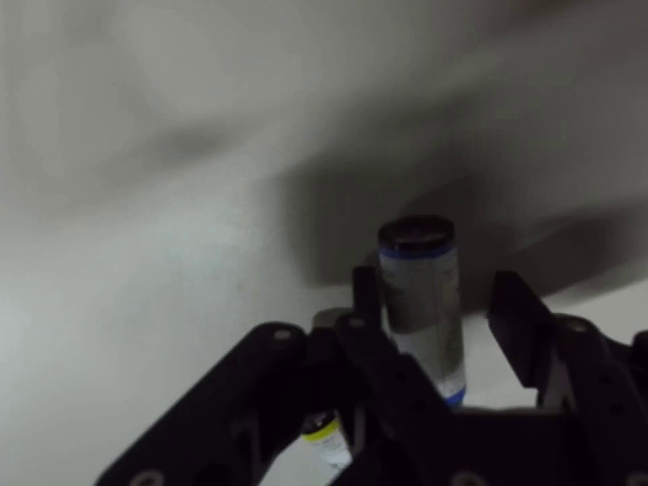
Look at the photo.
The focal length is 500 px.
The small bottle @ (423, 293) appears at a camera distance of 0.15 m.
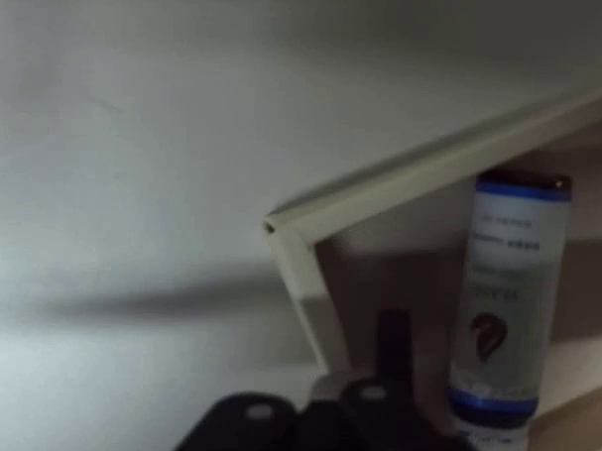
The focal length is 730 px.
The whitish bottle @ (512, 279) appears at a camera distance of 0.17 m.
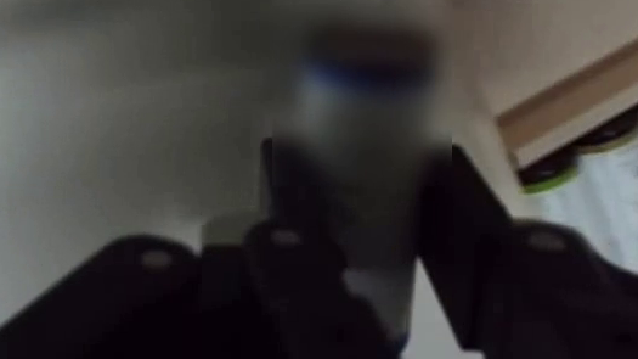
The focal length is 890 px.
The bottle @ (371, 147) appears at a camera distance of 0.16 m.
